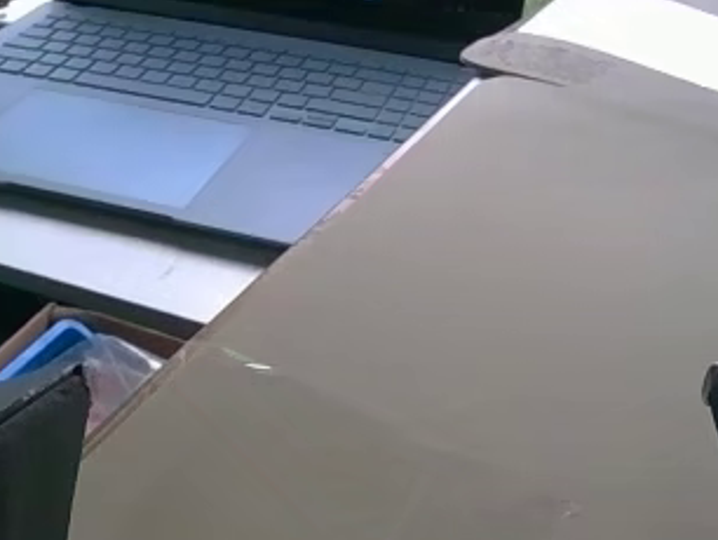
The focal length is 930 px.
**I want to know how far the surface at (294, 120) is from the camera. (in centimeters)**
Along the camera's viewing axis, the surface at (294, 120) is 43.6 centimeters out.

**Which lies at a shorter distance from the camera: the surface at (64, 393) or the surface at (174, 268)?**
In this photo, of the surface at (64, 393) and the surface at (174, 268), the one closer to the camera is the surface at (64, 393).

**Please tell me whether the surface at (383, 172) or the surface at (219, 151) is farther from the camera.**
Out of the surface at (383, 172) and the surface at (219, 151), the one further from the camera is the surface at (219, 151).

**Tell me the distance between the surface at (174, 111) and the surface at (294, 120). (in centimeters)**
The direct distance between the surface at (174, 111) and the surface at (294, 120) works out to 5.7 centimeters.

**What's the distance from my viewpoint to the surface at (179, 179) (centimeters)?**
The z-distance from the camera to the surface at (179, 179) is 39.1 centimeters.

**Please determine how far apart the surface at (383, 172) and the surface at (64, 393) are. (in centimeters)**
The segment joining the surface at (383, 172) and the surface at (64, 393) has a length of 12.4 centimeters.

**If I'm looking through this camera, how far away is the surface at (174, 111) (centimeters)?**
The z-distance from the camera to the surface at (174, 111) is 44.1 centimeters.

